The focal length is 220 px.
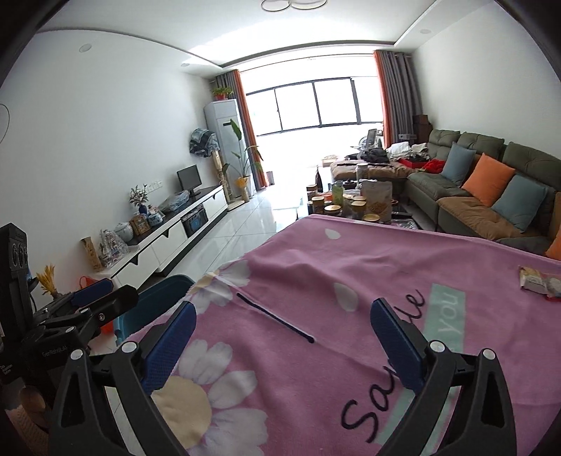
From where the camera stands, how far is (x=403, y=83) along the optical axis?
2.320 meters

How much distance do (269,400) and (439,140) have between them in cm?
291.1

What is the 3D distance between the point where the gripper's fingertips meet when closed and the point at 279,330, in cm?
9.2

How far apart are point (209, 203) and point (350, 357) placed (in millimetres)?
2541

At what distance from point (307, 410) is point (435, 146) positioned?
289.5cm

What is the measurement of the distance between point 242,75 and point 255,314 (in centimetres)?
427.1

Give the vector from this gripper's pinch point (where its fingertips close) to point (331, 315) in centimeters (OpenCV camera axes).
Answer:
(4.9, 3.8, 8.0)

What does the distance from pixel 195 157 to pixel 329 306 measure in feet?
10.051

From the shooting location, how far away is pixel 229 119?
2864 mm

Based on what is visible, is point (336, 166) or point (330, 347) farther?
point (336, 166)

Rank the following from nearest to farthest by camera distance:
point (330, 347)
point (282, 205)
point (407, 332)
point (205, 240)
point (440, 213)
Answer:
1. point (407, 332)
2. point (330, 347)
3. point (440, 213)
4. point (205, 240)
5. point (282, 205)

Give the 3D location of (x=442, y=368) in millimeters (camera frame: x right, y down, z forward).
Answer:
(53, 42, 47)

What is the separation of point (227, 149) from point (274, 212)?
4.373ft

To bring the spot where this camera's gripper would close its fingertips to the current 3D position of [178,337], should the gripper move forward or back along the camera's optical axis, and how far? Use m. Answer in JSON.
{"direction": "back", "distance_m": 0.045}

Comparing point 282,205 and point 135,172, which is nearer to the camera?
point 135,172

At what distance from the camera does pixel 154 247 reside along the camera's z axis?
159.3 cm

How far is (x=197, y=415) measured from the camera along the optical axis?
12.7 cm

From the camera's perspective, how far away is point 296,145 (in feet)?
14.524

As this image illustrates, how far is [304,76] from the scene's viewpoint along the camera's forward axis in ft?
11.171

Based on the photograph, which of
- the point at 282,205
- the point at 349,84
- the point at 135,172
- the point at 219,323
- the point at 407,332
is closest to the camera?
the point at 407,332

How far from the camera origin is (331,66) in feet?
9.734

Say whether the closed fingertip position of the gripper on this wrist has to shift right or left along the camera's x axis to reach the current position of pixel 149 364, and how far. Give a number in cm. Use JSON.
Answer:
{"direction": "left", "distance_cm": 5.0}

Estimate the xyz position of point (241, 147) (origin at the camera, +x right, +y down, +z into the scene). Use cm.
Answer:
(-62.9, -147.2, 307.1)

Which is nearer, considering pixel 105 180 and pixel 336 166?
pixel 105 180

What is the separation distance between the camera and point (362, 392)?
0.130m

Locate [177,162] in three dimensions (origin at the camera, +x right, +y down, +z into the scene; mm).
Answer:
(-1311, -1009, 2347)

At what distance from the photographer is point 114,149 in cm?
139.3
